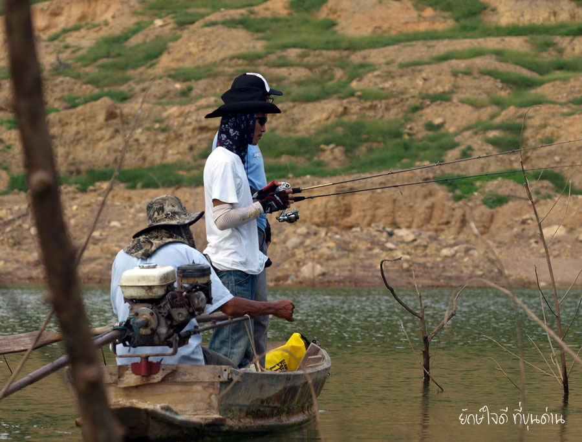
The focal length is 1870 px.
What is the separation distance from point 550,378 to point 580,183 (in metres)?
33.9

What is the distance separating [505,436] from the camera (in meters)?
11.9

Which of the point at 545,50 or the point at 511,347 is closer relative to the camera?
the point at 511,347

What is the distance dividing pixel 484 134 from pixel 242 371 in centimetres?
4515

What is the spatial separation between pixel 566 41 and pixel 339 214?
28219 mm

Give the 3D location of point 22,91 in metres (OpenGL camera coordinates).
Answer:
(-0.37, 0.18, -2.56)

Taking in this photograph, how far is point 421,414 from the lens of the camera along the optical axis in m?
13.3

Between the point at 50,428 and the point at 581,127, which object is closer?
the point at 50,428

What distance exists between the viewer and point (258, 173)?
41.7ft

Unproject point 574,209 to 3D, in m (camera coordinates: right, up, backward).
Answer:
(7.29, 0.30, -48.22)

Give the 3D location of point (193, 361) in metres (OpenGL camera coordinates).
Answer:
(-0.53, -0.77, -10.23)

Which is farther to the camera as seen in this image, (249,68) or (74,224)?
(249,68)

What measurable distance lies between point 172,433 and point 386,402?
4.85m

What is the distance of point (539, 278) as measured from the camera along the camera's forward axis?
40750 millimetres

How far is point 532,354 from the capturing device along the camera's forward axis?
20.4 metres

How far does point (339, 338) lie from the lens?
2312 centimetres

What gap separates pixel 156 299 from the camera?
8.95m

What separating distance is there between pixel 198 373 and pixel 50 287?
712 centimetres

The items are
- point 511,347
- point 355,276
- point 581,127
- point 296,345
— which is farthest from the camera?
point 581,127

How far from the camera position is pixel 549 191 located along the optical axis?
50.3m

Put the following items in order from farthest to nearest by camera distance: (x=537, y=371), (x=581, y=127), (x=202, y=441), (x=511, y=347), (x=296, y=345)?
(x=581, y=127) > (x=511, y=347) > (x=537, y=371) > (x=296, y=345) > (x=202, y=441)

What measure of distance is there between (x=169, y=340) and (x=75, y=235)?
3709 cm

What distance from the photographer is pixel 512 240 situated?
4691 cm
